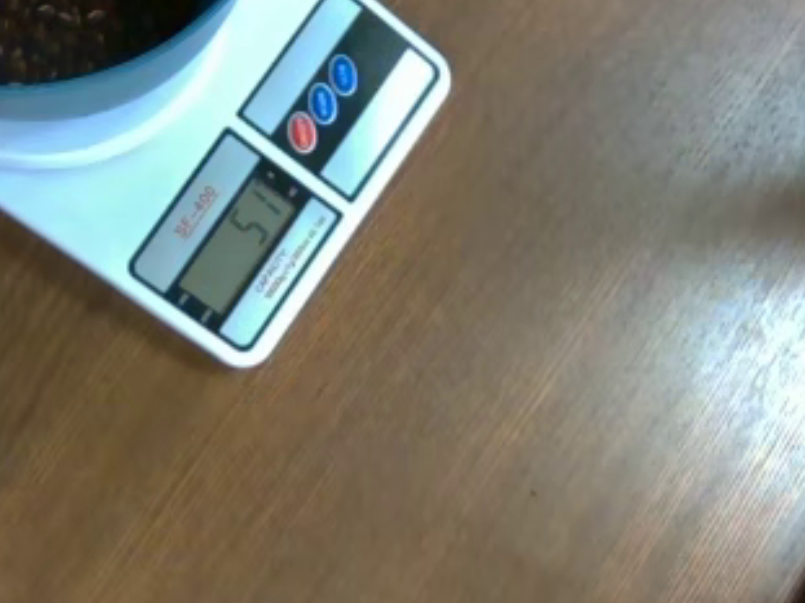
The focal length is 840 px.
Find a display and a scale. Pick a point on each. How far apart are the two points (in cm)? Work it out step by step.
Display: pixel (247, 234), depth: about 32.3 cm
Scale: pixel (200, 190), depth: about 31.8 cm
Difference in the image plane: about 2.3 cm
Depth difference = 32.3 - 31.8 = 0.5 cm
Distance = sqrt(difference in the image plane^2 + depth difference^2) = sqrt(2.3^2 + 0.5^2) = 2.4 cm
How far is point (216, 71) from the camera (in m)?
0.319
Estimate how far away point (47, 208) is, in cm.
30.8
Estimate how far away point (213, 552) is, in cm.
33.5
